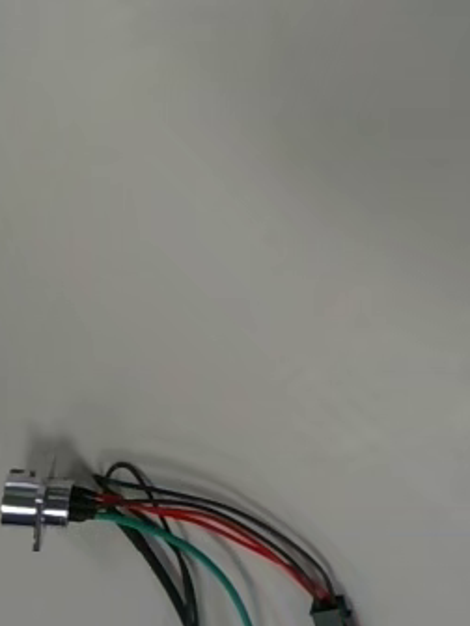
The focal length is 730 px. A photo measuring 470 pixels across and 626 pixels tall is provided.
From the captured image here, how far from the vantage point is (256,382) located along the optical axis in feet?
1.067

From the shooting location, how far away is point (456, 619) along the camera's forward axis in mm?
307

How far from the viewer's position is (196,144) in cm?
32.8

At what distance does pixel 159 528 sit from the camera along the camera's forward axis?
33.6 centimetres

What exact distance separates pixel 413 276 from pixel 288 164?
0.072m

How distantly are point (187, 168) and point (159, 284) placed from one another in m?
0.054

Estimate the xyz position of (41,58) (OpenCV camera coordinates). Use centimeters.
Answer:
(-9.5, -12.5, 34.7)

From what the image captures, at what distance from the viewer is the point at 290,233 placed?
0.318 m

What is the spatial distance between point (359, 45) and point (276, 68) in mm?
37

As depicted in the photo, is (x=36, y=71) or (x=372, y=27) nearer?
(x=372, y=27)

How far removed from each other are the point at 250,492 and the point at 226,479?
0.012 metres

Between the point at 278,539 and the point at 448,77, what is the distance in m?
0.209

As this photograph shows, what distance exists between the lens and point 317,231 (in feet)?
1.032

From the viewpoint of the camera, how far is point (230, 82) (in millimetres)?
322

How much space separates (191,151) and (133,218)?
0.136 ft

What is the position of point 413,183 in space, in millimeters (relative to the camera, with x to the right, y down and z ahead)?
(74, -55, 302)

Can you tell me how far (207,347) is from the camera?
1.085 ft

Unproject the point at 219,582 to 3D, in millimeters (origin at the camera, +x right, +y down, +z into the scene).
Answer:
(-7, 117, 334)

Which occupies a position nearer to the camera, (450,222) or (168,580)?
(450,222)

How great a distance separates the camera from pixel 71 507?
346mm

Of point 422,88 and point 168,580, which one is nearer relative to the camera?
point 422,88
